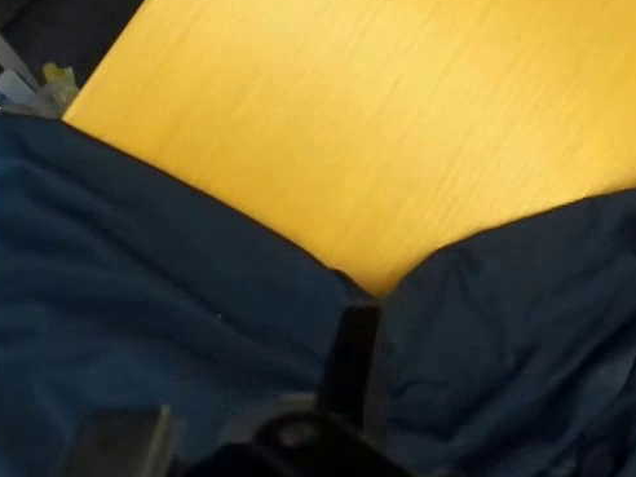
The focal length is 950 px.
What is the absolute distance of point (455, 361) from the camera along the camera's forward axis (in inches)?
22.34

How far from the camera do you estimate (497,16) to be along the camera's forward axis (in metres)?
0.556

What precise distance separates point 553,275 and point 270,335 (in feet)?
0.570

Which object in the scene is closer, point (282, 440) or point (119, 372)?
point (282, 440)

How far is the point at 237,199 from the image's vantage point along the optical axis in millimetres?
551

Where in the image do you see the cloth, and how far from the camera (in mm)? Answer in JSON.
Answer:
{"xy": [543, 331], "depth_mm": 573}

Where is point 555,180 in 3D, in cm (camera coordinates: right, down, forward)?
(14.5, -3.6, 56.8)

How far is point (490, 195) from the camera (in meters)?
0.565

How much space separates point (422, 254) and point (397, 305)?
0.035 m

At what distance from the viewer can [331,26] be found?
548 mm

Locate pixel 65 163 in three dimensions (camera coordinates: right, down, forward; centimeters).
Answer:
(-13.1, -4.0, 53.7)

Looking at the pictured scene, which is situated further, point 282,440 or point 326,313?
point 326,313

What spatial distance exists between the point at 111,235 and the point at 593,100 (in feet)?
0.957

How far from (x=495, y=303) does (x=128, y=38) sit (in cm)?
25.5

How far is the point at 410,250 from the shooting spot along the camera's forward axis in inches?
22.19

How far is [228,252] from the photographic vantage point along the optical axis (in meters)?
0.543

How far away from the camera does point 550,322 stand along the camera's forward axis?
57.2cm

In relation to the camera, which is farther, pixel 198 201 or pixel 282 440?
pixel 198 201
